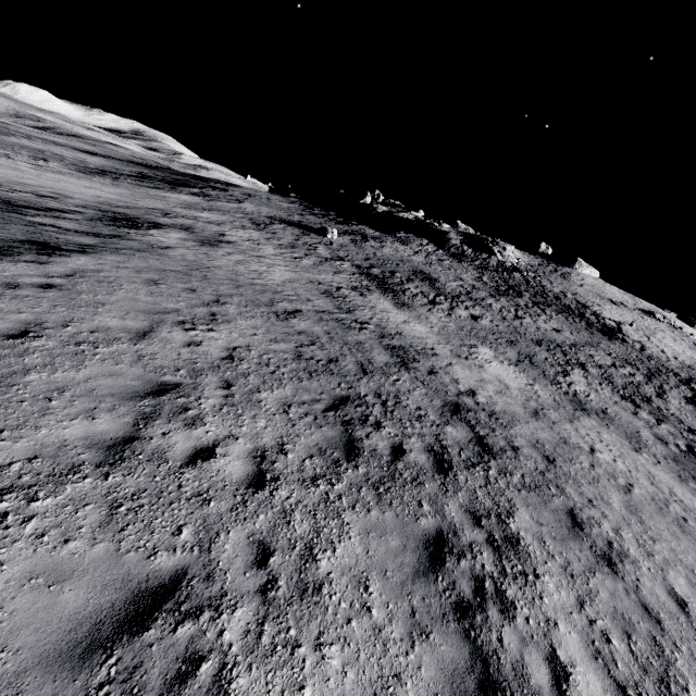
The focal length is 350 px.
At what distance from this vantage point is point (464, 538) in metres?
6.09

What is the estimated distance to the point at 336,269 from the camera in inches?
1008

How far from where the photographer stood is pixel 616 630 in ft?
18.0

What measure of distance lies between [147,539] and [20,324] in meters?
6.08

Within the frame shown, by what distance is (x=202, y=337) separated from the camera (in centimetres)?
955

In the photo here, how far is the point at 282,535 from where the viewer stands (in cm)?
493

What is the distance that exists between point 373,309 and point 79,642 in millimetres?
16955

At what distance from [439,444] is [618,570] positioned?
3963mm

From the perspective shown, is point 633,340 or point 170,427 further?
point 633,340

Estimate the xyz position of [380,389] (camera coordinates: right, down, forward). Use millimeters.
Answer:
(943, 1230, 10227)

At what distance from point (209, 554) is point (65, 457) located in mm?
2496

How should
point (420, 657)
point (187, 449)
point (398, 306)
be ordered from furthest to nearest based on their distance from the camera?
point (398, 306) → point (187, 449) → point (420, 657)

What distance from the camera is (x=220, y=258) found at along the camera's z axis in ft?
59.0

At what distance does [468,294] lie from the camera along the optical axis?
2998 centimetres

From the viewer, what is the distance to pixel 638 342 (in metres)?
31.5

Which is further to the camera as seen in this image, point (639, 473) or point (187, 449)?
point (639, 473)

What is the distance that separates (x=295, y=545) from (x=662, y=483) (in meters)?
12.7

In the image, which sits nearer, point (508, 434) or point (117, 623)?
point (117, 623)

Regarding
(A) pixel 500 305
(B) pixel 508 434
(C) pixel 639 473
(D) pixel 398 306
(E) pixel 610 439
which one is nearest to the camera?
(B) pixel 508 434

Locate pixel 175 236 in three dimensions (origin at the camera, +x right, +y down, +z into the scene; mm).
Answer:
(-9535, -6166, 19250)

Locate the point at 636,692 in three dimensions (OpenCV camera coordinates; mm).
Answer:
(3896, 4644, 4695)

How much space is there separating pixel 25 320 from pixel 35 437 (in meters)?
4.02

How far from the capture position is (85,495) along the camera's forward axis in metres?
4.46
